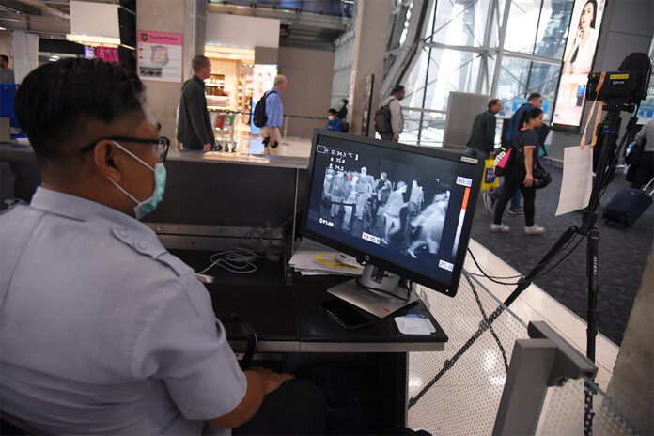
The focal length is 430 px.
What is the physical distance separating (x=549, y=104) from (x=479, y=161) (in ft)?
42.3

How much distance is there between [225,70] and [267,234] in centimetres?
1343

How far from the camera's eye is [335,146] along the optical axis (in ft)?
4.85

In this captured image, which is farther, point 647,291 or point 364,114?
point 364,114

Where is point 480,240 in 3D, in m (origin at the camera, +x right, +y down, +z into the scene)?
(1.70, 0.24, 4.71)

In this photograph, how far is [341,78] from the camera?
52.2 feet

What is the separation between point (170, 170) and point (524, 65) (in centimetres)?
1193

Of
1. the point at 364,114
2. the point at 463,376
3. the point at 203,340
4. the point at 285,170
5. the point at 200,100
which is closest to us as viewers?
the point at 203,340

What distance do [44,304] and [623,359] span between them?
70.0 inches

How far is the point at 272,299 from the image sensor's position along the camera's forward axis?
4.64 feet

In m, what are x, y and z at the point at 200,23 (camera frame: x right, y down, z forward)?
(-2.48, -3.80, 8.36)

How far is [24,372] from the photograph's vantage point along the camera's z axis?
735 millimetres

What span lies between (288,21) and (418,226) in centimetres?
1393

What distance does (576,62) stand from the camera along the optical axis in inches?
319

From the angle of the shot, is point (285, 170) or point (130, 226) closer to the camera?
point (130, 226)

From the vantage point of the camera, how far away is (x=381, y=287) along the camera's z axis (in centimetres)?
146

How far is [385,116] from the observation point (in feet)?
22.9

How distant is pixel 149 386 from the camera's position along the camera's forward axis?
31.8 inches

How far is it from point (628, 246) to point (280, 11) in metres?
12.1

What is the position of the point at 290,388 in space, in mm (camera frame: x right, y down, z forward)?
(-95, 449, 1122)

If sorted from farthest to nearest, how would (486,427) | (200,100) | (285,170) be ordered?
1. (200,100)
2. (285,170)
3. (486,427)

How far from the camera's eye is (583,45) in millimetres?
7906

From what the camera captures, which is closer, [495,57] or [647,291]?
[647,291]
